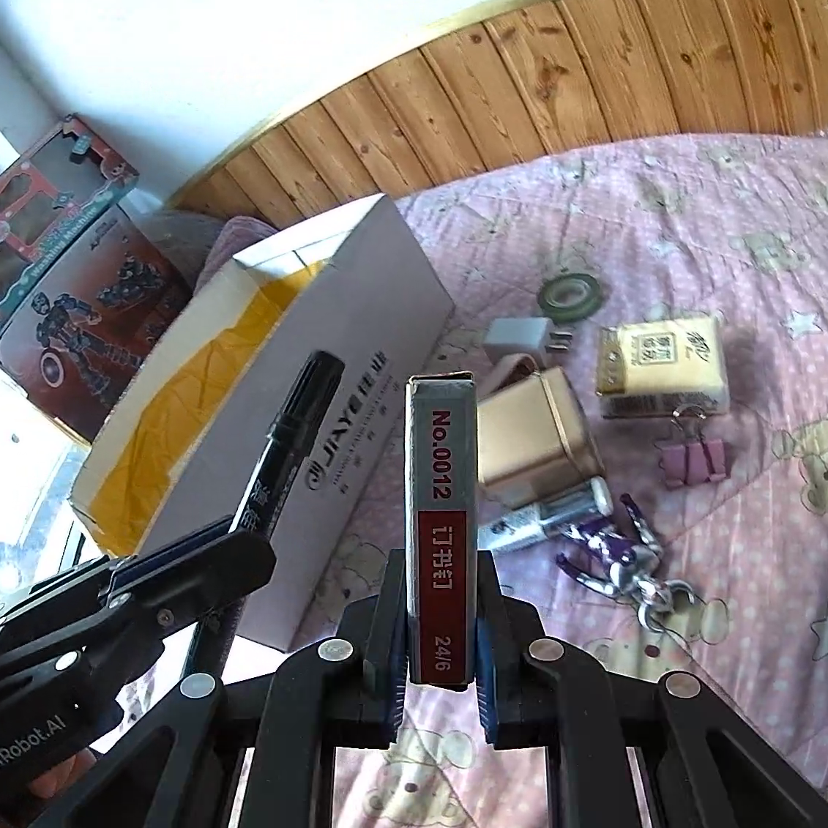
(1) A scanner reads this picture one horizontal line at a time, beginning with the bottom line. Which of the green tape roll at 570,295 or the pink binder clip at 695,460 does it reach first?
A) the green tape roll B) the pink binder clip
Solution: B)
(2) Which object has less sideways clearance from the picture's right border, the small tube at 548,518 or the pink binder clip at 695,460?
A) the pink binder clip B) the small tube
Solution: A)
